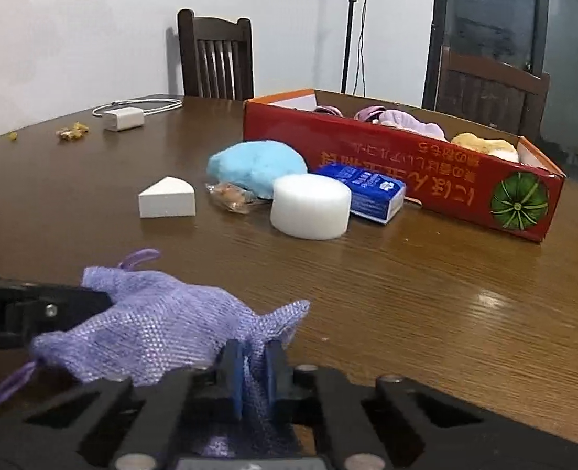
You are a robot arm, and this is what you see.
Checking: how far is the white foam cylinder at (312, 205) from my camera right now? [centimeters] 27.4 centimeters
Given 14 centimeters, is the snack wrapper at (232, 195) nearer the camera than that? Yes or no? no
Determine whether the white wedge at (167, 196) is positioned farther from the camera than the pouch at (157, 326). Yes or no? yes
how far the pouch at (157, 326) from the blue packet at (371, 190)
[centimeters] 22.8 centimeters
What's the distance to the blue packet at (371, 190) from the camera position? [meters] 0.312 meters
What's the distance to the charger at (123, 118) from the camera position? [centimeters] 53.7 centimeters
